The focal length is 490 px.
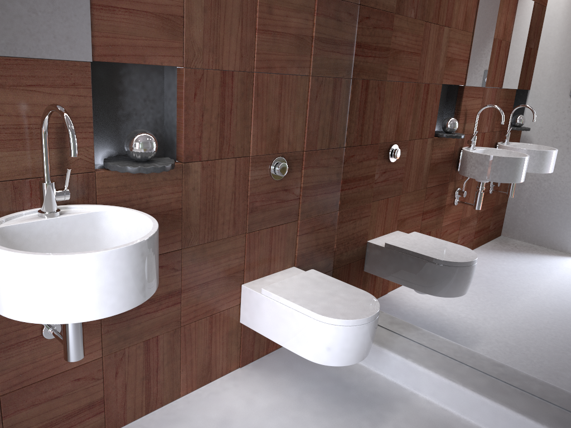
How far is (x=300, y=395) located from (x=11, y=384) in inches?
42.5

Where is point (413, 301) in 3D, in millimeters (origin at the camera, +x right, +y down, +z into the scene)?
(581, 396, 2244)

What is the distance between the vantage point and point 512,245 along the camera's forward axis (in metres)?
1.90

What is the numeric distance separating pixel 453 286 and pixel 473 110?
73cm

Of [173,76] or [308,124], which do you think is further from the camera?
[308,124]

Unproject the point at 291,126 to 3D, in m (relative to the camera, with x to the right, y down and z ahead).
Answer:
(0.03, -0.37, 2.07)

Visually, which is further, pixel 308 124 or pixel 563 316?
pixel 308 124

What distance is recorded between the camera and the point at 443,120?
2.01 m

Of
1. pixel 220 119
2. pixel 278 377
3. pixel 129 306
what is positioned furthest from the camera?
pixel 278 377

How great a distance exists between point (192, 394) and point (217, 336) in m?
0.25

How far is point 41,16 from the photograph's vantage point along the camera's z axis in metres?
1.28

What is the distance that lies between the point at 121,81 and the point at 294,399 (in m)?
1.38

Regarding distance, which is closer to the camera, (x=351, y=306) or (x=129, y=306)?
(x=129, y=306)

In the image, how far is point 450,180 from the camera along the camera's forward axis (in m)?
2.03

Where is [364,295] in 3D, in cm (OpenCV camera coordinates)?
(32, 33, 200)

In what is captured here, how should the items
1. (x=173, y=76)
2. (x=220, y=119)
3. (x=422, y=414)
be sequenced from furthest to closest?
(x=422, y=414), (x=220, y=119), (x=173, y=76)

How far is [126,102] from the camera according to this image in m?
1.63

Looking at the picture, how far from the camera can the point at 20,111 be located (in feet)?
4.26

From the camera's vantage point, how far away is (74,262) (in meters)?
1.08

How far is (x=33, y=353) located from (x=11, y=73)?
0.81 metres

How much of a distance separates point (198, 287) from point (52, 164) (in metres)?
0.74

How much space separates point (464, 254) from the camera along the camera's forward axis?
204 cm

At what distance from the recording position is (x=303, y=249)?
2.32 meters
